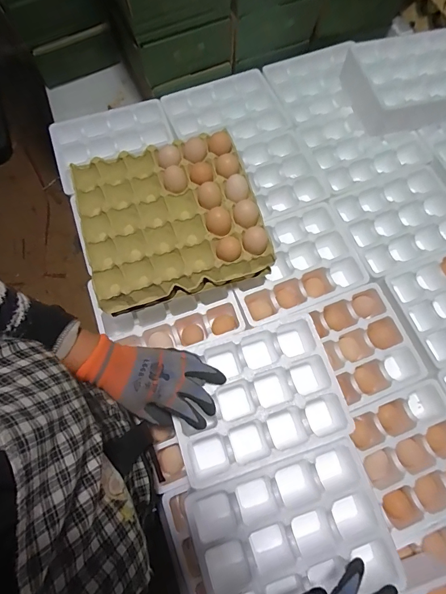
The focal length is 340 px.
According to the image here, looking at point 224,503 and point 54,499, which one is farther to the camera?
point 224,503

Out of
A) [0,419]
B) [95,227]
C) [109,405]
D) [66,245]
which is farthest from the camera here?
[66,245]

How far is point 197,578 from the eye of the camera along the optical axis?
486 mm

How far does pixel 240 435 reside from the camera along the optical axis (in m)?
0.533

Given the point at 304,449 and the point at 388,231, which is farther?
the point at 388,231

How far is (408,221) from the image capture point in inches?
26.56

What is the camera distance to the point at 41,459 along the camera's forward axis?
0.749 feet

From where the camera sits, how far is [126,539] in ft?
0.914

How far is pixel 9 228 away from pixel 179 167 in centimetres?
128.1

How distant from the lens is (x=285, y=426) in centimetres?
53.0

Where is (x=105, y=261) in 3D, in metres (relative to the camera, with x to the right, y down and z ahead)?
(-0.199, -0.061, 0.585)

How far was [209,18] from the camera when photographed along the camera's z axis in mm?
673

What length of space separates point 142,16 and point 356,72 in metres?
0.431

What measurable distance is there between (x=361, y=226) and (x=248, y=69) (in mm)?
448

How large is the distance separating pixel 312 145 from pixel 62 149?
51.4cm

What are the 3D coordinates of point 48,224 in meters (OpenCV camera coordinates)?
(-0.790, -0.328, 1.559)

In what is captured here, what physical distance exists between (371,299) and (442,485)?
0.316 metres

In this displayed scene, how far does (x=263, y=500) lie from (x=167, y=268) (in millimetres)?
385

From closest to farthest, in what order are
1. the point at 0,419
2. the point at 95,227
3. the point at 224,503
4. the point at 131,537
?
the point at 0,419 < the point at 131,537 < the point at 224,503 < the point at 95,227

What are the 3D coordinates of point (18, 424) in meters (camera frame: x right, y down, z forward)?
(-0.131, 0.082, 0.220)

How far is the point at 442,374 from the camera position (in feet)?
1.911

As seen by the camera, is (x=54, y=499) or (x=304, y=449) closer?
(x=54, y=499)

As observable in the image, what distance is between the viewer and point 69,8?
731mm
